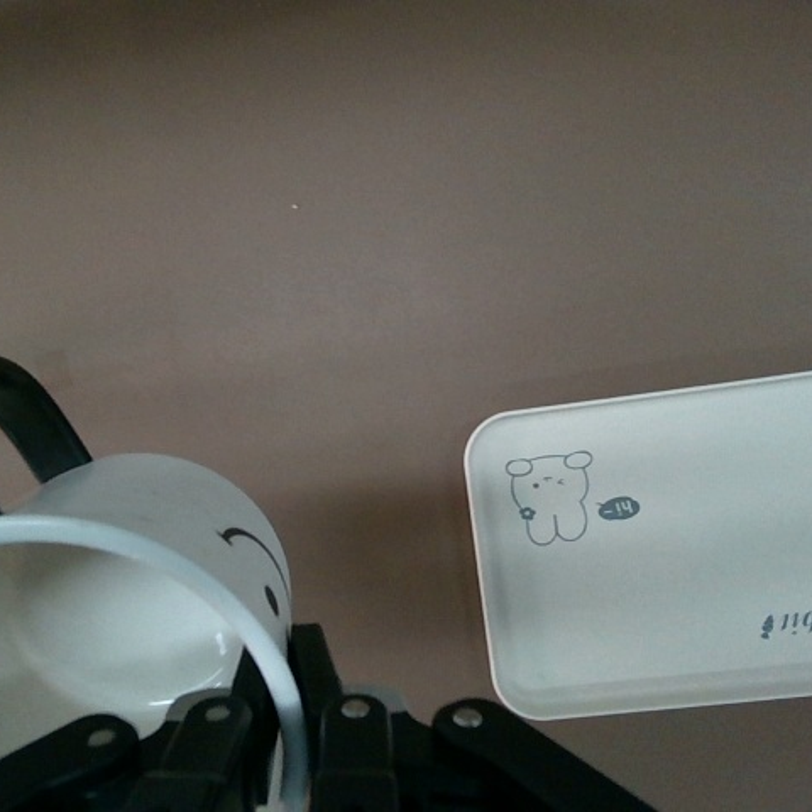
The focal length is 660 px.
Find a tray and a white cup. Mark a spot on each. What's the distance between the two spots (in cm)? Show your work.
Tray: at (672, 540), depth ≈ 45.1 cm
White cup: at (115, 596), depth ≈ 20.4 cm
Offset in the image plane ≈ 30.4 cm
Depth offset = 45.1 - 20.4 = 24.7 cm
Distance = sqrt(offset in the image plane^2 + depth offset^2) = sqrt(30.4^2 + 24.7^2) = 39.2 cm
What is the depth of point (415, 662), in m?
0.472
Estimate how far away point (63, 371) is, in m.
0.486
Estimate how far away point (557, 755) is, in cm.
10.1
